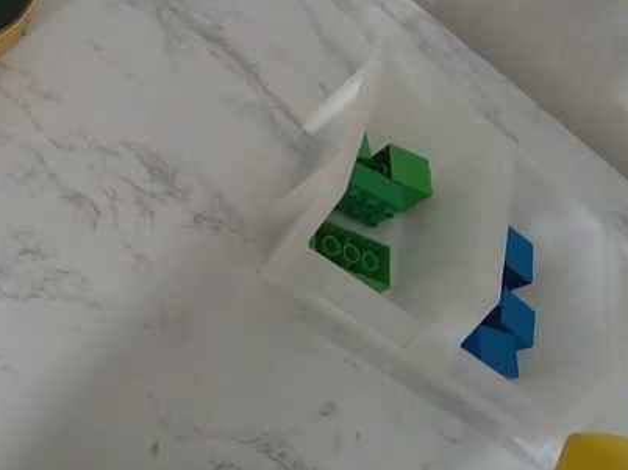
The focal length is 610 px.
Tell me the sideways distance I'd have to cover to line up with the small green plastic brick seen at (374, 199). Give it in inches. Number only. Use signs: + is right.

+3.3

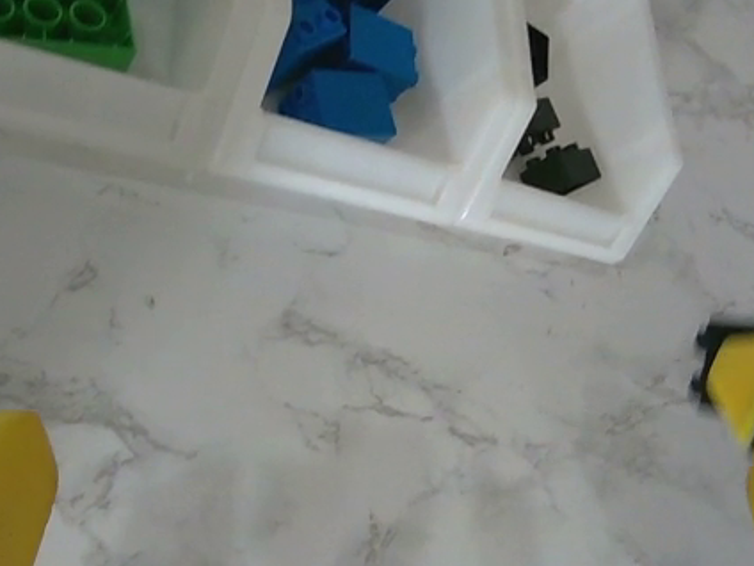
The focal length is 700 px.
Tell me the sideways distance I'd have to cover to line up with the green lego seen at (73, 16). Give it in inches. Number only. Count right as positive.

-5.0

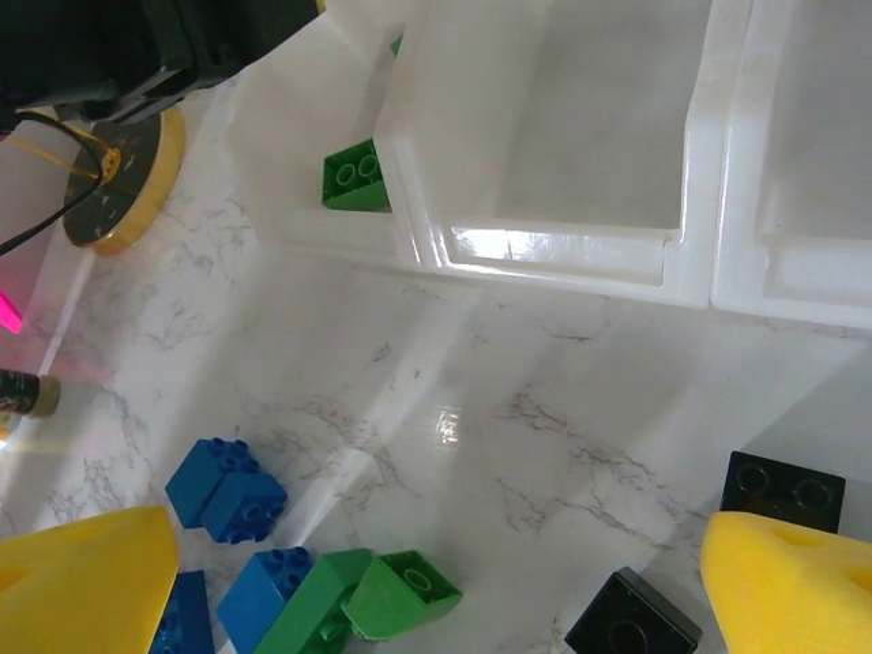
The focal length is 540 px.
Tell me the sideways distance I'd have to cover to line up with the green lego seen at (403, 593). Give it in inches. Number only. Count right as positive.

-0.6

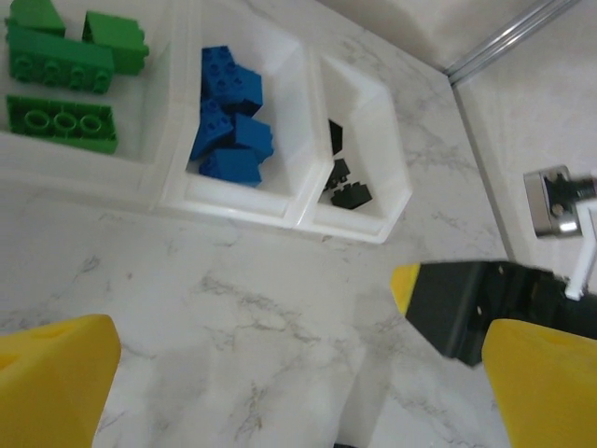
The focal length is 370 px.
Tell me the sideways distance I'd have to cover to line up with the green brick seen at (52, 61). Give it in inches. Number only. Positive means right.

-6.9

